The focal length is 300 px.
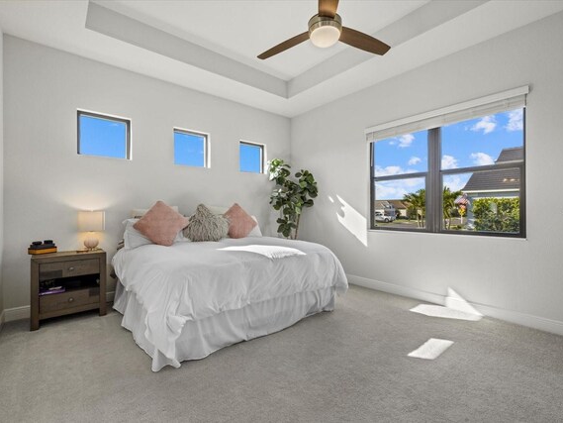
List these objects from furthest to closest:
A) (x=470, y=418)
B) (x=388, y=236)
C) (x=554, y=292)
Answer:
1. (x=388, y=236)
2. (x=554, y=292)
3. (x=470, y=418)

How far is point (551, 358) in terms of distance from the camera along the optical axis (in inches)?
89.5

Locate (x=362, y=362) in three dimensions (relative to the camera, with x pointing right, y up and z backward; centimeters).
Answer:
(60, -111, -222)

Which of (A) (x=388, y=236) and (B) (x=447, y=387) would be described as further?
(A) (x=388, y=236)

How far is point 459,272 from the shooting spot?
11.2ft

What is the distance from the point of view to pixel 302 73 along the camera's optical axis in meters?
4.51

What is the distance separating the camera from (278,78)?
15.3 ft

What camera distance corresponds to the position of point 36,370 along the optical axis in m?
2.11

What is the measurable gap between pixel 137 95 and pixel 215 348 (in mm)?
3293

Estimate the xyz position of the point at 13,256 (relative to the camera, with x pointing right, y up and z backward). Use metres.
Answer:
(-2.77, -0.46, -3.13)

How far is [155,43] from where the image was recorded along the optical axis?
3.44 meters

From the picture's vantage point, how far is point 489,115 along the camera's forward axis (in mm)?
3177

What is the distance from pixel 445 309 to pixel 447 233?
88 cm

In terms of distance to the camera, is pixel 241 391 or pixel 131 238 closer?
pixel 241 391

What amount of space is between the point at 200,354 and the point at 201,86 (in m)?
3.56

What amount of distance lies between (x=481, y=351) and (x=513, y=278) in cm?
105

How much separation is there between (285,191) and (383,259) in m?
1.93

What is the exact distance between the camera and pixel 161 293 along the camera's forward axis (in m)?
2.15

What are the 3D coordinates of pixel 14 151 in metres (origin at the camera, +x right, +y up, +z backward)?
(-2.76, 0.62, -3.14)

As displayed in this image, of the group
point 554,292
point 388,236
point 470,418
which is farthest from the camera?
point 388,236

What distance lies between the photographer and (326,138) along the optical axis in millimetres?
5000

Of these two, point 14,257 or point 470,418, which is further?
point 14,257

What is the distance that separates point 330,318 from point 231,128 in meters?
3.28
